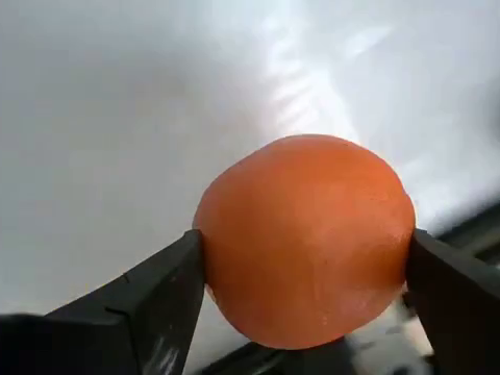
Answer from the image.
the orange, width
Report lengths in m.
0.063

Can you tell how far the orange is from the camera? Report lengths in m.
0.085

